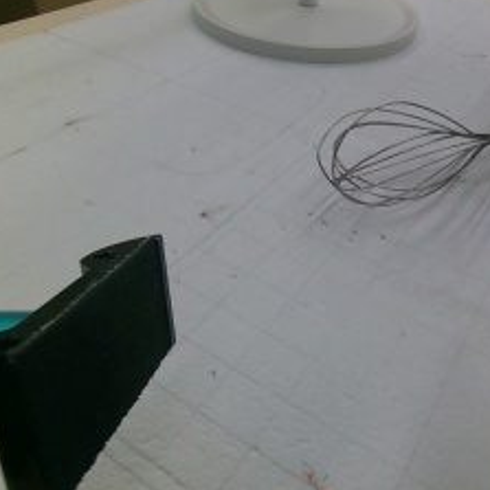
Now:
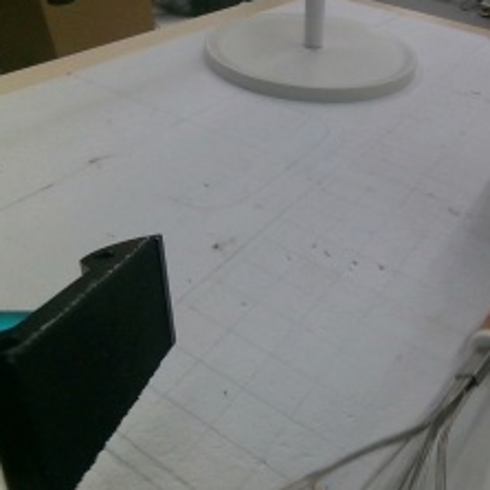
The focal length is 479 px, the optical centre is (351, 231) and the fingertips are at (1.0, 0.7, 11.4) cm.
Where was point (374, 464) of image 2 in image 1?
[377, 450]
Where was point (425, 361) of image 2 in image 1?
[431, 338]
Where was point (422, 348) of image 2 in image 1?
[428, 324]
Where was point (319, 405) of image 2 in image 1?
[317, 386]
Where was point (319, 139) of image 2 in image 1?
[315, 101]
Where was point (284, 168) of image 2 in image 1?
[278, 131]
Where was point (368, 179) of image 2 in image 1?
[367, 143]
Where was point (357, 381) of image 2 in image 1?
[357, 359]
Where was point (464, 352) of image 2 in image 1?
[473, 329]
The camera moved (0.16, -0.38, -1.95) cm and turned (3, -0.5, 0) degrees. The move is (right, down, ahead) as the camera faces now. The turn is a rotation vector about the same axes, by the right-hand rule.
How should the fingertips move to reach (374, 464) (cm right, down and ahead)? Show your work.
In image 1: (377, 450)
Lens distortion: small
Corrected for the turn = (377, 450) rotated by (-3, 0.5, 0) degrees = (382, 481)
Parallax in y = 481 - 464 = 17 px
Pixels from centre = 481 - 231 = 250 px
Depth = (focal length * move down - pixels from centre * move ahead) / parallax = (479 * (-0.38) - 250 * (-1.95)) / 17 = (-182.02 - (-487.5)) / 17 = 305.48 / 17 = 18.0 cm
Right of the camera = (x - centre x) * depth / focal length = (374 - 351) * 18.0 / 479 = 0.9 cm
Down from the camera = (y - centre y) * depth / focal length = (464 - 231) * 18.0 / 479 = 8.8 cm
Offset = (right, down, depth) - fingertips = (0.9, 8.8, 18.0) - (1.0, 0.7, 11.4) = (-0.1, 8.1, 6.6) cm
Between the fingers? no
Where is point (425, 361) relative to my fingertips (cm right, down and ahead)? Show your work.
In image 1: (431, 338)
Lens distortion: small
Corrected for the turn = (431, 338) rotated by (-3, 0.5, 0) degrees = (436, 365)
Parallax in x = 436 - 425 = 11 px
Pixels from centre = 436 - 351 = 85 px
Depth = (focal length * move right - pixels from centre * move ahead) / parallax = (479 * 0.16 - 85 * (-1.95)) / 11 = (76.64 - (-165.75)) / 11 = 242.39 / 11 = 22.0 cm
Right of the camera = (x - centre x) * depth / focal length = (425 - 351) * 22.0 / 479 = 3.4 cm
Down from the camera = (y - centre y) * depth / focal length = (361 - 231) * 22.0 / 479 = 6.0 cm
Offset = (right, down, depth) - fingertips = (3.4, 6.0, 22.0) - (1.0, 0.7, 11.4) = (2.4, 5.3, 10.6) cm
Between the fingers? no
